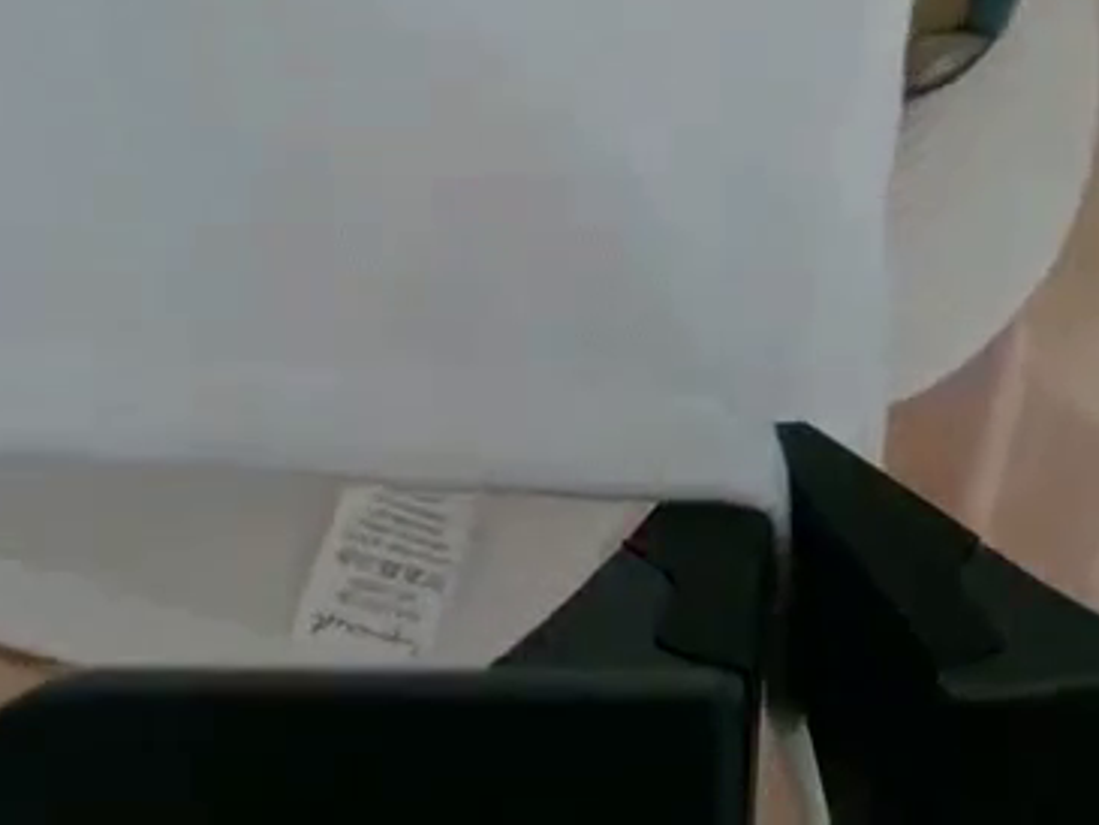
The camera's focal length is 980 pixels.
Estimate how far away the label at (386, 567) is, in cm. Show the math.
True size ≈ 2.9 cm
Edges: (319, 543), (452, 591)
Apparent size = sqrt((452 - 319)^2 + (591 - 543)^2) = 141 px
Distance from the camera = focal length * true size / apparent size = 980 * 2.9 / 141 = 20.2 cm
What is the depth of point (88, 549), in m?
0.17
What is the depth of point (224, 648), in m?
0.18
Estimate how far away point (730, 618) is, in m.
0.06
